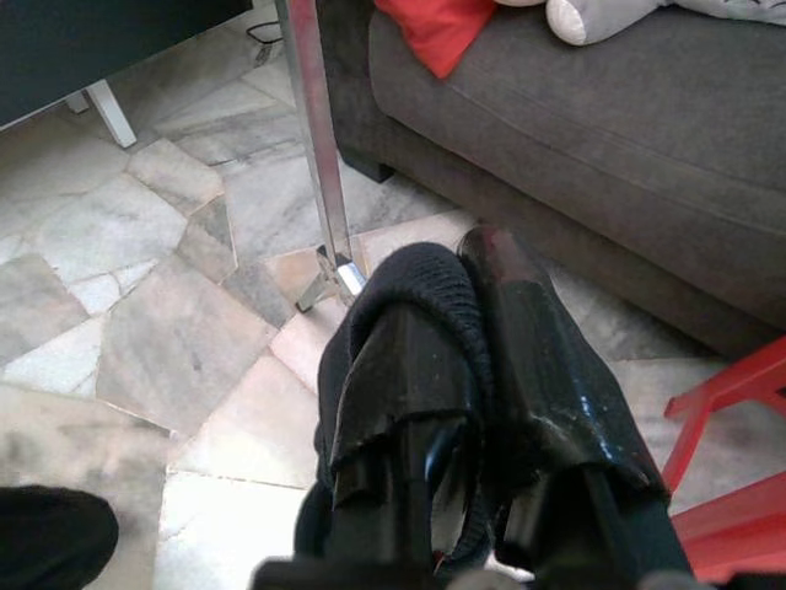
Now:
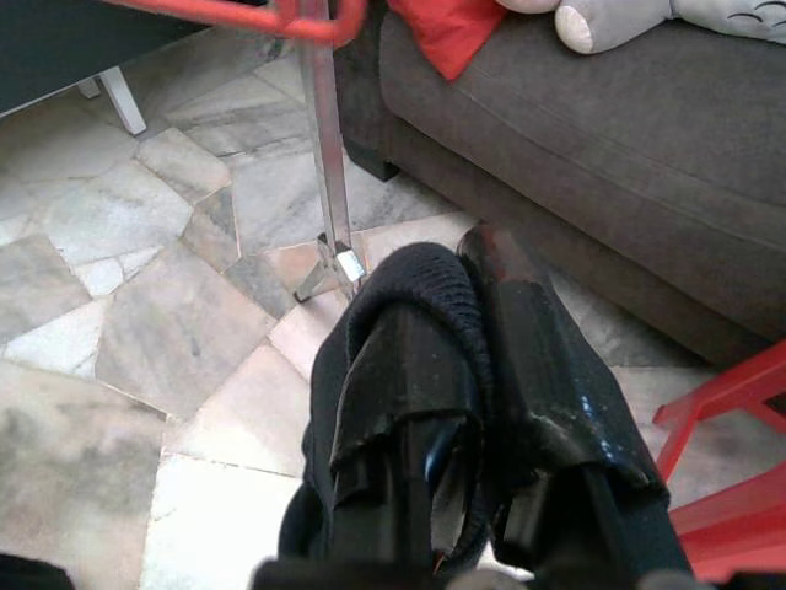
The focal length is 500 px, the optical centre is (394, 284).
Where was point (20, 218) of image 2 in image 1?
[13, 238]
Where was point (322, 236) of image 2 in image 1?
[321, 248]
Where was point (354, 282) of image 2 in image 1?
[355, 294]
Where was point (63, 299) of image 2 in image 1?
[60, 318]
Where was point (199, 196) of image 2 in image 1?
[193, 207]
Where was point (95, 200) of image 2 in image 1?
[88, 216]
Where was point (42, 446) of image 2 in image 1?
[46, 469]
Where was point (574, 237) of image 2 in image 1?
[575, 232]
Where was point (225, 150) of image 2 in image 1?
[217, 159]
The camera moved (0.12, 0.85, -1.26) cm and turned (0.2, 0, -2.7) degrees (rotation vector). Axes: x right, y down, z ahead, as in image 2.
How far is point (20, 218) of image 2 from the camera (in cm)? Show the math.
Same point in image 1: (13, 238)
Lens distortion: small
Without the rotation = (13, 238) rotated by (-0.2, 0, 2.7) degrees = (16, 222)
Shift in x = 16 - 20 = -4 px, too small to triangulate
Estimated depth ≈ 105.8 cm
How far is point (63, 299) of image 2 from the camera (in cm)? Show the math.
Same point in image 1: (60, 318)
Lens distortion: small
Without the rotation = (60, 318) rotated by (-0.2, 0, 2.7) degrees = (59, 304)
Shift in y = 304 - 299 = 5 px, too small to triangulate
Estimated depth ≈ 93.3 cm
